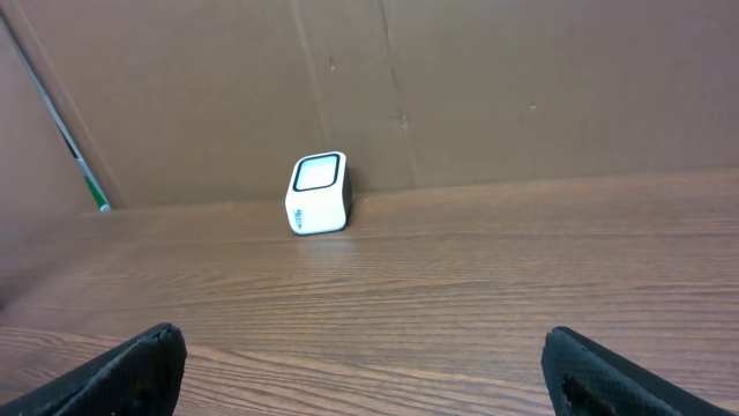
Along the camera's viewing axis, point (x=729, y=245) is 36.6 cm out.
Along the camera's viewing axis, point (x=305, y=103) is 65.7 cm out.
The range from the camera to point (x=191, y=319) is 44.5 cm.
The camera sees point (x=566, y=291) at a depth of 35.7 cm.
